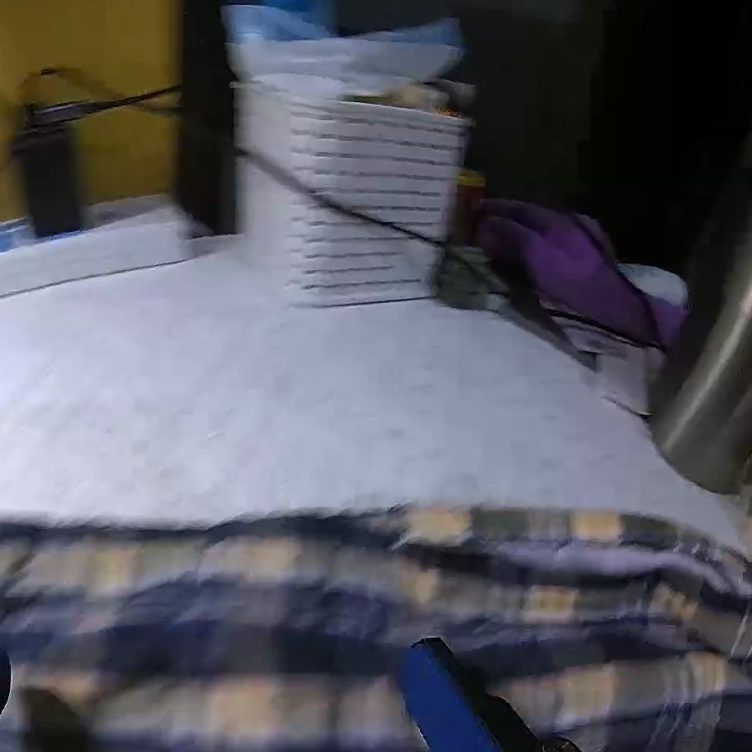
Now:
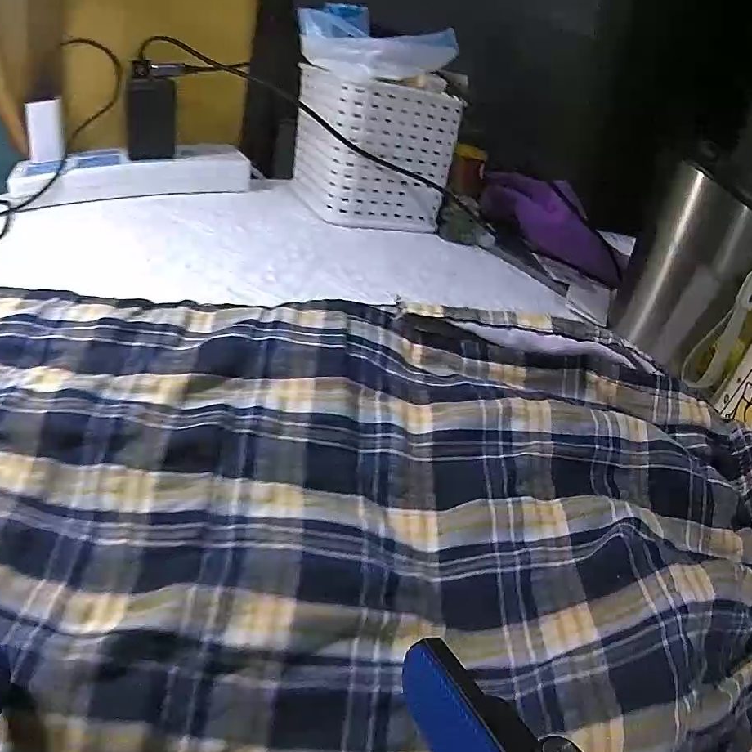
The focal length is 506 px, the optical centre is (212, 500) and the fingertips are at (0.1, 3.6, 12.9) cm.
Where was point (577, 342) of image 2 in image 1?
[651, 555]
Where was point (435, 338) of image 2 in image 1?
[453, 560]
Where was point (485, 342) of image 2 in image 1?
[524, 567]
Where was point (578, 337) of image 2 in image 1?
[654, 543]
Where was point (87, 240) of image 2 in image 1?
out of view
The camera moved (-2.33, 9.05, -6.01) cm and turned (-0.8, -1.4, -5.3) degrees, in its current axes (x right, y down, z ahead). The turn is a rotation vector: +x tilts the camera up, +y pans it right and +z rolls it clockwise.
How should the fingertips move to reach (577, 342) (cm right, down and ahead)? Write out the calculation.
Same point in image 1: (651, 555)
Lens distortion: too large to triangulate
Estimated depth ≈ 15.9 cm
Right of the camera ≈ 14.9 cm
Down from the camera ≈ -6.4 cm
Offset = (right, down, depth) - fingertips = (14.9, -6.4, 15.9) - (0.1, 3.6, 12.9) = (14.8, -10.0, 3.0) cm
Between the fingers? no
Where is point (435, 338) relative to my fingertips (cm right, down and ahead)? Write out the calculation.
Same point in image 1: (453, 560)
Lens distortion: too large to triangulate
Estimated depth ≈ 18.9 cm
Right of the camera ≈ 9.3 cm
Down from the camera ≈ -6.8 cm
Offset = (right, down, depth) - fingertips = (9.3, -6.8, 18.9) - (0.1, 3.6, 12.9) = (9.2, -10.4, 6.0) cm
Between the fingers? no
